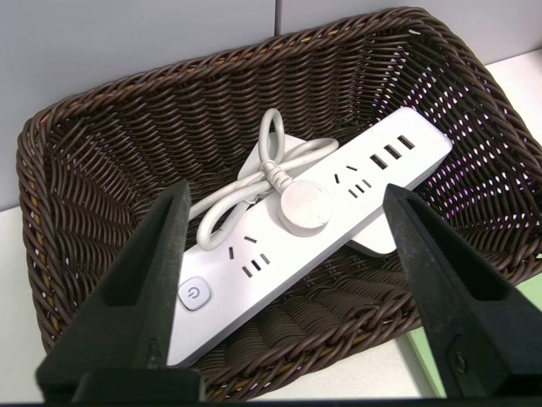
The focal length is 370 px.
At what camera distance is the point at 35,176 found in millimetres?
206

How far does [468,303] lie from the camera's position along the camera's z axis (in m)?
0.077

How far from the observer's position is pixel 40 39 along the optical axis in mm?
196

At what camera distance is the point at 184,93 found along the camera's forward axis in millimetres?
250

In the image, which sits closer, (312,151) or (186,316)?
(186,316)

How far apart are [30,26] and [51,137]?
6.6 centimetres

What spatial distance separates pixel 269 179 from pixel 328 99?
0.122 meters

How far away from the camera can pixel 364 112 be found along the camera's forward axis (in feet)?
1.084

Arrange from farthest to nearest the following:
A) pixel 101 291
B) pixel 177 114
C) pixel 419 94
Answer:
pixel 419 94
pixel 177 114
pixel 101 291

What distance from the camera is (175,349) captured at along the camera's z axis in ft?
0.600

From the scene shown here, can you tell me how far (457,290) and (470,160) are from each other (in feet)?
0.680

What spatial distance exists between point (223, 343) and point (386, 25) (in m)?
0.241

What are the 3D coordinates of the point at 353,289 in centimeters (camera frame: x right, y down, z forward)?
(5.6, 5.8, 24.7)

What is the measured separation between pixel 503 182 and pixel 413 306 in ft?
0.367

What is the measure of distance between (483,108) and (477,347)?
213 mm

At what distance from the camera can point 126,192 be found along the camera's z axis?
297mm

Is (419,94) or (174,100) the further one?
(419,94)

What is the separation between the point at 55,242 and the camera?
0.201m

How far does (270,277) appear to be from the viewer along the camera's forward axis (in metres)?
0.204

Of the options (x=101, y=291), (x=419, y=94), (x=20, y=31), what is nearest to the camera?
(x=101, y=291)

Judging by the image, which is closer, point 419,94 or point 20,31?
point 20,31

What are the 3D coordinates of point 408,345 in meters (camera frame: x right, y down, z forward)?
(0.103, 0.106, 0.274)

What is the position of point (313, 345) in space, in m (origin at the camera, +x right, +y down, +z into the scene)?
(0.021, 0.070, 0.179)
